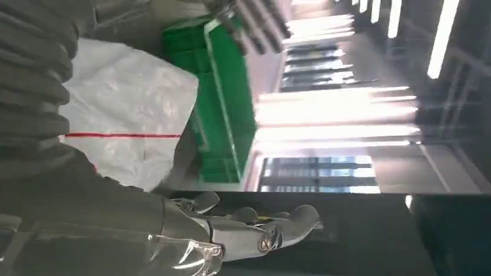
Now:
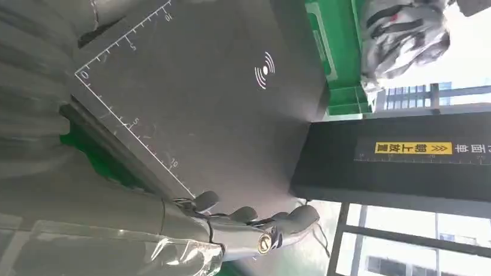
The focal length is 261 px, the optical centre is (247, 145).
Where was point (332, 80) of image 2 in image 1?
[205, 151]
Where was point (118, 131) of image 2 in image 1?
out of view
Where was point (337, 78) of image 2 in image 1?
[208, 151]
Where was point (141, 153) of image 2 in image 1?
out of view
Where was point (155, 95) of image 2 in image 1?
out of view
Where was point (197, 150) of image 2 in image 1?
out of view
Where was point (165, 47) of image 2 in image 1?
out of view
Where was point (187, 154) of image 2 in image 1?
out of view
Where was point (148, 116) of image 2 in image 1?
out of view
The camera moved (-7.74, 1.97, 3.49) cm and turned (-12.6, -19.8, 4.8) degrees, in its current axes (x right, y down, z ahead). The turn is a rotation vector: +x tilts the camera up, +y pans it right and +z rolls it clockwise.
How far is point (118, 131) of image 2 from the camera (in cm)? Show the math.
In image 1: out of view, so can't triangulate
Estimated depth ≈ 18.7 cm
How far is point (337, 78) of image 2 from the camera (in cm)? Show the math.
In image 1: (208, 151)
Lens distortion: small
With the camera's turn undone = (208, 151) rotated by (12.6, 19.8, -4.8) degrees = (298, 92)
Disparity in x = 298 − 337 = -39 px
Pixels from centre = 298 − 247 = 51 px
Depth = (focal length × move right − pixels from centre × move ahead) / disparity = (261 × (-7.74) − 51 × 3.49) / (-39) = (-2020.14 − 177.99) / (-39) = -2198.13 / (-39) = 56.4 cm
